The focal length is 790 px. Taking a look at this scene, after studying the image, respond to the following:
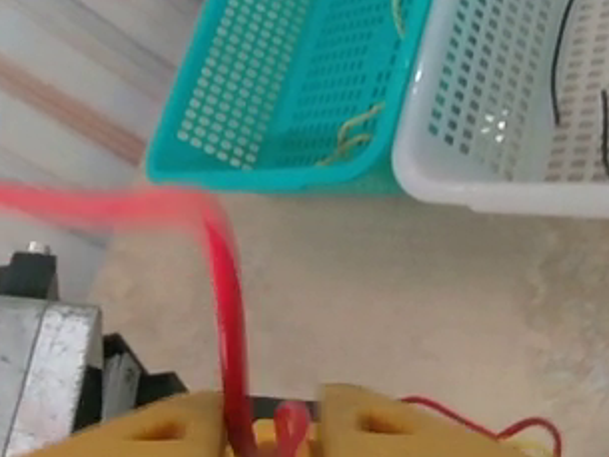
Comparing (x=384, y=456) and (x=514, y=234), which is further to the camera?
(x=514, y=234)

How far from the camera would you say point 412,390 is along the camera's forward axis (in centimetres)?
53.5

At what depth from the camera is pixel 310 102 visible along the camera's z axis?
70.5 centimetres

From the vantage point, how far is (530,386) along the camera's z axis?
48.4cm

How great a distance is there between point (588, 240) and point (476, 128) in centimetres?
9.6

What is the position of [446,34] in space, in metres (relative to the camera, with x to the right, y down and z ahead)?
(0.091, -0.124, 0.498)

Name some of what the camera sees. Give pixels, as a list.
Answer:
- red cable [218, 266]

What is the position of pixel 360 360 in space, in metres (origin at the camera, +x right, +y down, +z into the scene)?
(0.039, 0.092, 0.571)

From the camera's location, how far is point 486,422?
0.478 meters

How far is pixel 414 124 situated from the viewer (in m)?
0.478

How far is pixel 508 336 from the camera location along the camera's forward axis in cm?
50.5

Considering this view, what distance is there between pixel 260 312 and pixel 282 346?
0.136ft

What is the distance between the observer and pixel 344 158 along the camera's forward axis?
2.121 feet

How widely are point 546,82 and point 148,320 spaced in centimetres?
41.5

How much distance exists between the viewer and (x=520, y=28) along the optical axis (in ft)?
1.760

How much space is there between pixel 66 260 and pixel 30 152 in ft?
0.418

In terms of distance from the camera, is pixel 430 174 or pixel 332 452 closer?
pixel 332 452

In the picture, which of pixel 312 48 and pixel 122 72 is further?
pixel 122 72
